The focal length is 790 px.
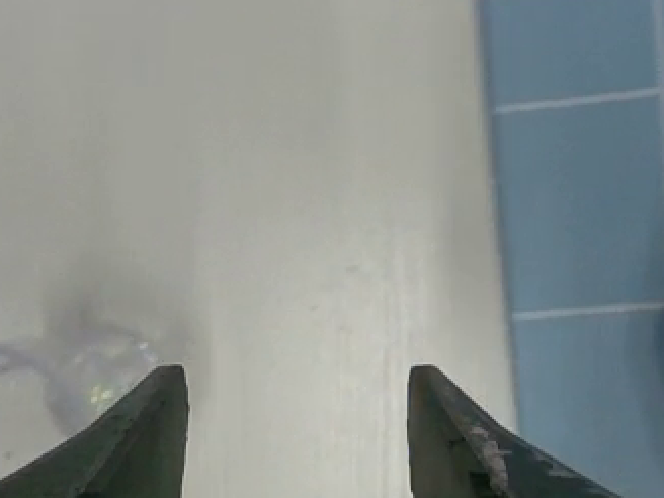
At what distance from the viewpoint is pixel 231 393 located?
1.166ft

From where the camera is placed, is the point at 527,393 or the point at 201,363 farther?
the point at 201,363

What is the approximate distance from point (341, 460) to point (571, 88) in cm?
18.3

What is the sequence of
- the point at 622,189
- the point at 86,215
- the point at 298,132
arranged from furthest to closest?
the point at 86,215, the point at 298,132, the point at 622,189

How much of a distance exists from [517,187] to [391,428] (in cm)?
11.5

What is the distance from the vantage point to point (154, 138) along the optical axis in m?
0.35

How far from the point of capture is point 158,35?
0.35m

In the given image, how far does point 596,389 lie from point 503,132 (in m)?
0.11

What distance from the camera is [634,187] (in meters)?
0.31

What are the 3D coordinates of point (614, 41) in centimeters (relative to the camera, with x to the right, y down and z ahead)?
(10.8, -7.9, 30.9)

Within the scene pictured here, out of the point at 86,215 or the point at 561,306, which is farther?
the point at 86,215

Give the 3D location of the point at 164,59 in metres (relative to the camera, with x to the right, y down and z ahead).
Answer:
(-0.074, -0.084, 0.351)

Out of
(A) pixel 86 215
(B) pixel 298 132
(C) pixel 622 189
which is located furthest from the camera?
(A) pixel 86 215

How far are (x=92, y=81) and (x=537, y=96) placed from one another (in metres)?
0.20

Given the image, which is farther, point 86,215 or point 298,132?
point 86,215

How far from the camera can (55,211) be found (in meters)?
0.37

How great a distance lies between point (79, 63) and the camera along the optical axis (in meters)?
0.36

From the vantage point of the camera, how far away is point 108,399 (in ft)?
1.21

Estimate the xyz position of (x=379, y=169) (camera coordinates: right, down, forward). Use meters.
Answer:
(0.020, -0.033, 0.333)

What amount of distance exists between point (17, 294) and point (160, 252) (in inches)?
3.14

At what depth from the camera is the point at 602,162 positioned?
1.026ft

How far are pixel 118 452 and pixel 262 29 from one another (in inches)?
10.61

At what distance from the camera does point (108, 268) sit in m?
0.36
